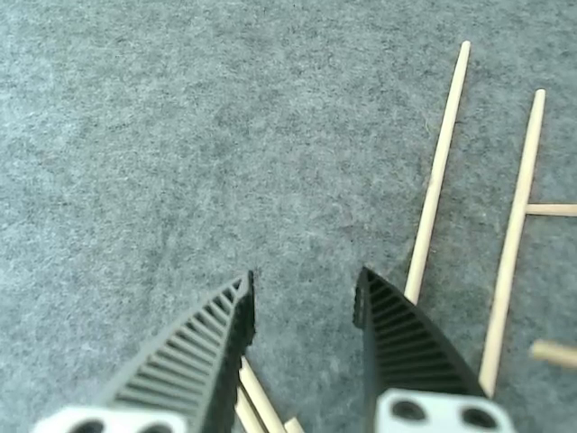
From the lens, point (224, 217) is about 192 millimeters away.
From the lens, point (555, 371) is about 166 millimeters away.
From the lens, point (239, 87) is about 220 millimeters away.
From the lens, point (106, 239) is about 187 millimeters away.
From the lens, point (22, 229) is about 190 millimeters away.
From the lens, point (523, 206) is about 192 millimeters away.
